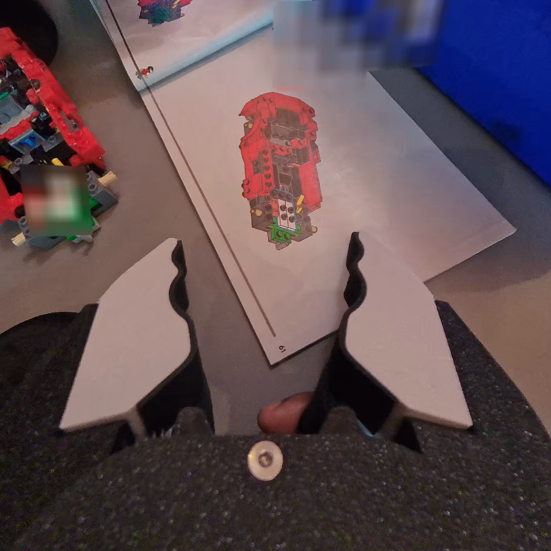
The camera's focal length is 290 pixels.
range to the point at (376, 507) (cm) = 4.7
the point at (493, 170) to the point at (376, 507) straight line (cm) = 16.0
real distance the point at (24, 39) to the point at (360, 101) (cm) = 23.8
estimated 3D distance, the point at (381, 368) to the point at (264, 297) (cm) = 8.0
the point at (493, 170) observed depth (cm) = 14.4
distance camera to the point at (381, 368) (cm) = 7.1
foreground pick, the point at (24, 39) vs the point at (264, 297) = point at (264, 297)
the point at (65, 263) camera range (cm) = 16.2
